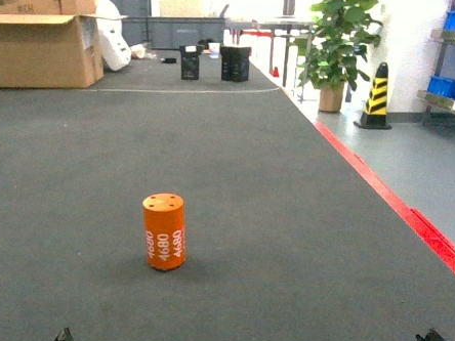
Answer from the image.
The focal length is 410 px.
what sideways move puts the gripper in line with the orange cap seen at (163, 208), in millimetres? Format: JSON Count right as positive. -> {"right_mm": -55}
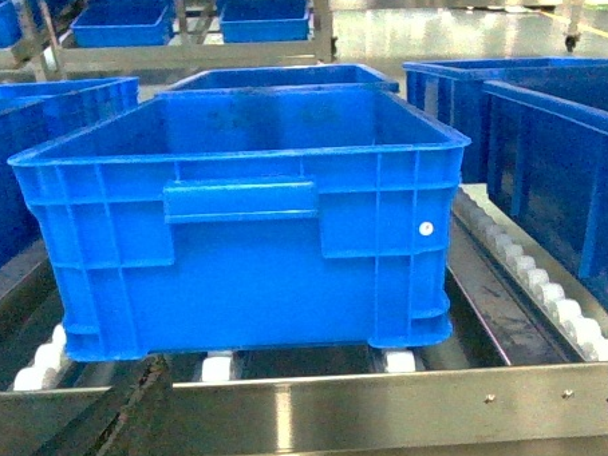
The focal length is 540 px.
what sideways move puts the gripper in line with the crate seen at (240, 219), in millimetres? Format: JSON Positive means right. -> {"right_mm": -68}
